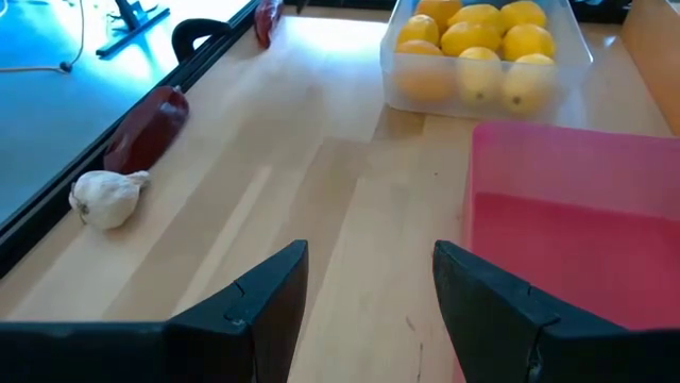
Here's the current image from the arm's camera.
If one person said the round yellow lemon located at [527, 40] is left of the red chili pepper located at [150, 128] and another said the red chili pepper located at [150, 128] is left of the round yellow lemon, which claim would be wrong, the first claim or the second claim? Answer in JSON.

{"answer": "the first claim"}

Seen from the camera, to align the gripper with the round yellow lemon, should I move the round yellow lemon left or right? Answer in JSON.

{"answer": "left"}

